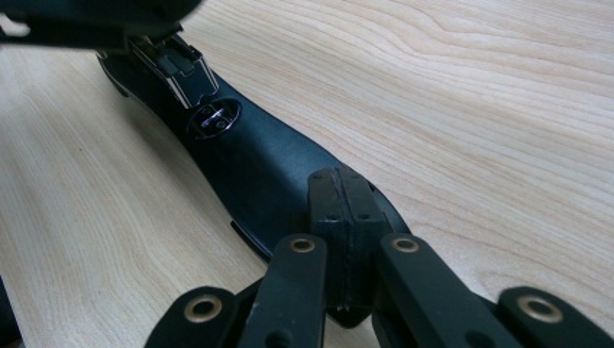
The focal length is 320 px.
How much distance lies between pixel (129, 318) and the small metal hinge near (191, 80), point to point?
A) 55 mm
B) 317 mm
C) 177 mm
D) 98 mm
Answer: D
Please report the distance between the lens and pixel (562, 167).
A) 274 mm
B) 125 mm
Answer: B
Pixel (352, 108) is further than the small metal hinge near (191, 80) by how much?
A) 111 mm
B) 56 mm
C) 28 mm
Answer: C
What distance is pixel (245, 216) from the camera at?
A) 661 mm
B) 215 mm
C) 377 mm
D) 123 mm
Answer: D
